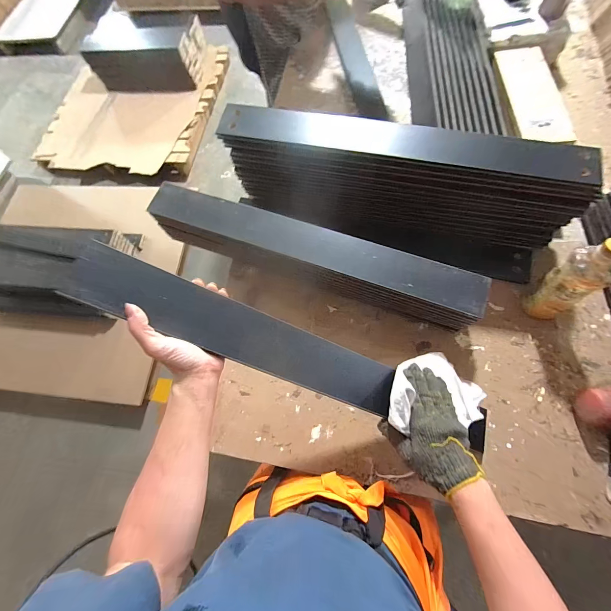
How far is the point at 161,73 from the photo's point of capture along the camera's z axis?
1881mm

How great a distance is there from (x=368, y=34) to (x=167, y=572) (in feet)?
4.588

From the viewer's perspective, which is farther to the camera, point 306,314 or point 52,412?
point 52,412

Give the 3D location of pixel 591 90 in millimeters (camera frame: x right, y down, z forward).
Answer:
(787, -591, 836)

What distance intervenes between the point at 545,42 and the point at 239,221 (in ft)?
3.192

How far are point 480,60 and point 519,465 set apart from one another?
989 millimetres

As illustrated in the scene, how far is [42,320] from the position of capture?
5.070 feet

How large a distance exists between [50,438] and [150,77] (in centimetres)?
211.7

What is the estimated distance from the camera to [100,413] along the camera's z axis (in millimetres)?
1575

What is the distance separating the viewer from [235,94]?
2.157 m

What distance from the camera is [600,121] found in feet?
2.680

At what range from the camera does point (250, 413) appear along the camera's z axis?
0.575 m

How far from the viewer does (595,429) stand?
52.6cm

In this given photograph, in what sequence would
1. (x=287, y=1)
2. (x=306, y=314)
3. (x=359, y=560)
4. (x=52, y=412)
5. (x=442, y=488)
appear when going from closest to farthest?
(x=359, y=560) → (x=442, y=488) → (x=306, y=314) → (x=287, y=1) → (x=52, y=412)

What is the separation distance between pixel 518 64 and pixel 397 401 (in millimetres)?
948

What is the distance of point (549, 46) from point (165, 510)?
1.322 metres

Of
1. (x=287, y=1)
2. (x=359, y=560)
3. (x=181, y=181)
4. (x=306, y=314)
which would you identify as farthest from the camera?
(x=181, y=181)

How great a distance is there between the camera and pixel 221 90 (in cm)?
211.4

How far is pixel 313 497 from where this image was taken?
41.6cm

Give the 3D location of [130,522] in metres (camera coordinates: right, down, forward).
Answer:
(-0.184, 0.229, 0.321)

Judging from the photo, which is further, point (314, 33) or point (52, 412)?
point (52, 412)

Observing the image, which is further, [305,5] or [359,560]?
[305,5]

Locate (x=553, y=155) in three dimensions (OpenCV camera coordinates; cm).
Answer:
(45.4, -27.5, 55.6)
